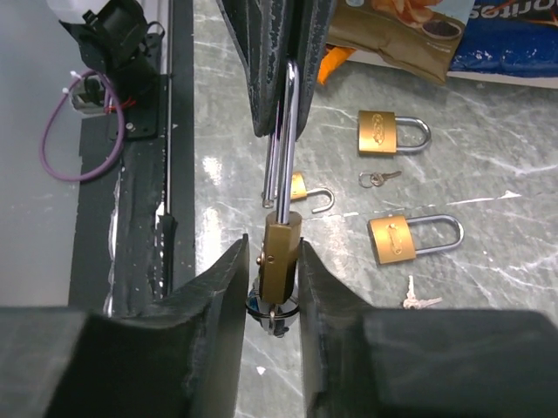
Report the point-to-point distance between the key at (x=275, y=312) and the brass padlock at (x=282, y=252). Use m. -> 0.024
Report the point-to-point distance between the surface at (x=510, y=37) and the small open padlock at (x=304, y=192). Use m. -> 0.352
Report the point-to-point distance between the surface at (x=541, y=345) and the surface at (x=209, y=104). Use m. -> 0.535
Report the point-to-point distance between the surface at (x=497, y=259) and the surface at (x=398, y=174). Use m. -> 0.160
